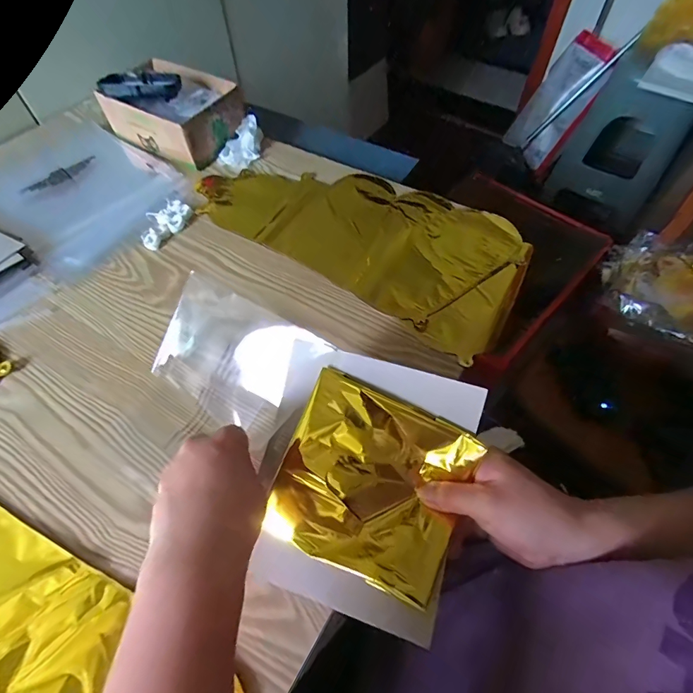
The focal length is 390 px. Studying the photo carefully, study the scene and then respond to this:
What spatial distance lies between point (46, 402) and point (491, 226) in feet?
1.768

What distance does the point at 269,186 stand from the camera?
1.864ft

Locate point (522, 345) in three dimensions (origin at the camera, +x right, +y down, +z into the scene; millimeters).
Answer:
(352, -2, 788)

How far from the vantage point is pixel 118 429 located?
37.6cm

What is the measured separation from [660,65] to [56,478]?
6.447ft

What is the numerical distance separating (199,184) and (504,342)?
2.059ft

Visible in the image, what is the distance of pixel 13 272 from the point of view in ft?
1.588

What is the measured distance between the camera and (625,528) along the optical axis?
0.876 ft

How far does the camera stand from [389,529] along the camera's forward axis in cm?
29.9

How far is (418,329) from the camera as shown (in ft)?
1.403

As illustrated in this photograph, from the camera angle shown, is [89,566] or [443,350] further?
[443,350]

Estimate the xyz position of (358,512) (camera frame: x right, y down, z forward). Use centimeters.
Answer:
(1.0, 12.9, 30.7)

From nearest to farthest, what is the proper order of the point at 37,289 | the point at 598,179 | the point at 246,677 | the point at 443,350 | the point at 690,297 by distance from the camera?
the point at 246,677 → the point at 443,350 → the point at 37,289 → the point at 690,297 → the point at 598,179

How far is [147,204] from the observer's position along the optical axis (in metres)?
0.559

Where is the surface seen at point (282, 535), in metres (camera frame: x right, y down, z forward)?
(-0.050, 0.149, 0.310)

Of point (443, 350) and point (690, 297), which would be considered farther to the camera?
point (690, 297)

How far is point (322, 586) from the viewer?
0.292 meters

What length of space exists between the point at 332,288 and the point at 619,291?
60.1cm

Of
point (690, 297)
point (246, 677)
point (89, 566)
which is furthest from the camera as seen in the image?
point (690, 297)

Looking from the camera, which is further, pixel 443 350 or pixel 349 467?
pixel 443 350

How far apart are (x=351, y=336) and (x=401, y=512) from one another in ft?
0.614

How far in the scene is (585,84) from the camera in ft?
5.492

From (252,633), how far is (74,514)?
0.183 meters
